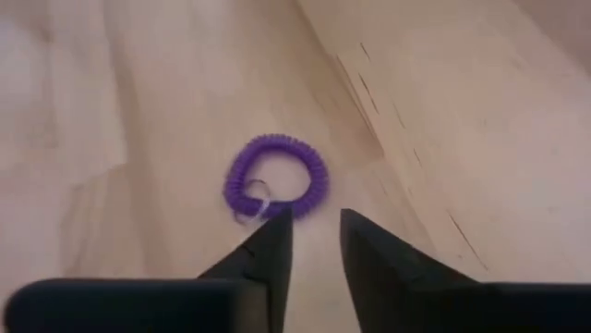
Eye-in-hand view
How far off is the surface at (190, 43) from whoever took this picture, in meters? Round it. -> 0.21
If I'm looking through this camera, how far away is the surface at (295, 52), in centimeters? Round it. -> 19
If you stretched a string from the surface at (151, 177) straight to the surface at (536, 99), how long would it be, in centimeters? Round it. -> 21
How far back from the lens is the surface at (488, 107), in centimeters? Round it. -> 15
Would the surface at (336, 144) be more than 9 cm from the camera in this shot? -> yes
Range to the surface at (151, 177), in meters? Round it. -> 0.17
